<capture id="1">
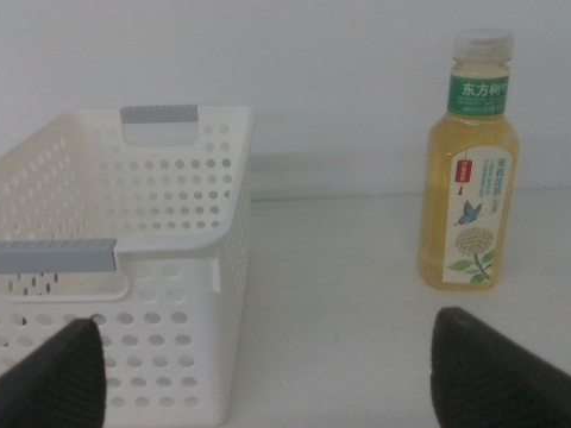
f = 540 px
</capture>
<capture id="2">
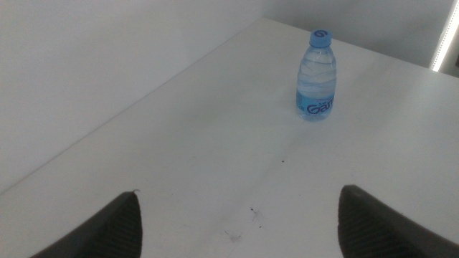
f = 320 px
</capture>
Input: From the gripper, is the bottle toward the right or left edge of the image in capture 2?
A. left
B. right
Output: B
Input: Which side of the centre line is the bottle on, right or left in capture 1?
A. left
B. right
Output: B
